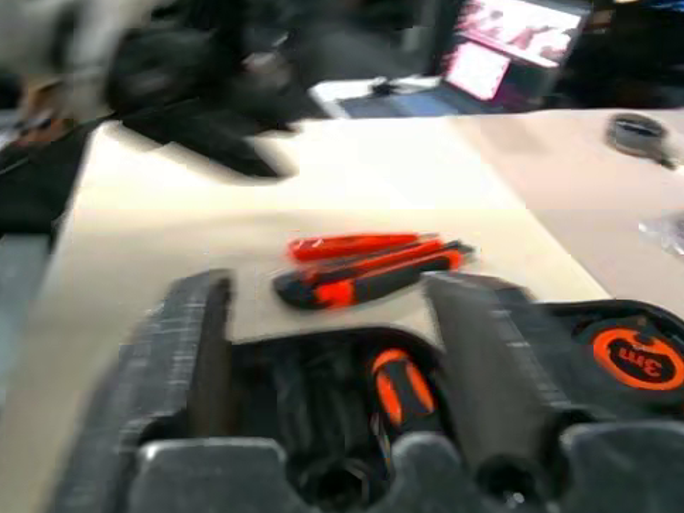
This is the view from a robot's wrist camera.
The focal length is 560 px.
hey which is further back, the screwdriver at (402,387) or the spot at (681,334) It would be the spot at (681,334).
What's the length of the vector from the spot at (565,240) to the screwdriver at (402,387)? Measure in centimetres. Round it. Estimated: 23 centimetres.
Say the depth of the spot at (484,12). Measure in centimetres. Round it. Somewhere near 90 centimetres.
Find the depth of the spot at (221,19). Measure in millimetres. It's roughly 286 millimetres from the lens.
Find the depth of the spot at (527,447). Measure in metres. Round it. About 0.08 metres from the camera.
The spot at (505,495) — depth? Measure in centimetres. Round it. It's roughly 7 centimetres from the lens.
